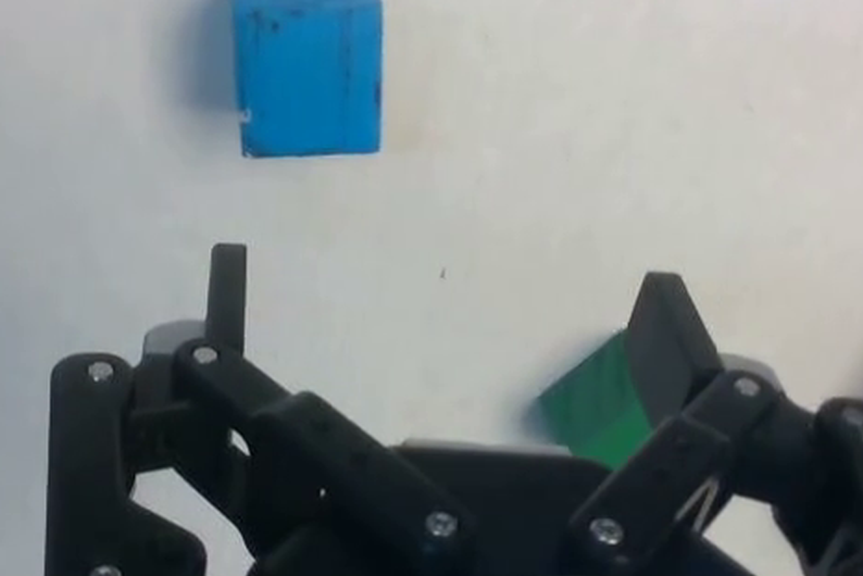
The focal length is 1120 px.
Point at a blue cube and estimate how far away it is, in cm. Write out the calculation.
Location: (302, 65)
Endpoints: (234, 69), (382, 69)
Size in pixels = 382 - 234 = 148 px
Physical size ~ 4.9 cm
Distance from the camera = focal length * physical size / size in pixels = 1120 * 4.9 / 148 = 37.1 cm
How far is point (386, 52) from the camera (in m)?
0.42
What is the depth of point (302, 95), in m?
0.38
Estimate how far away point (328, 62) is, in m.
0.37
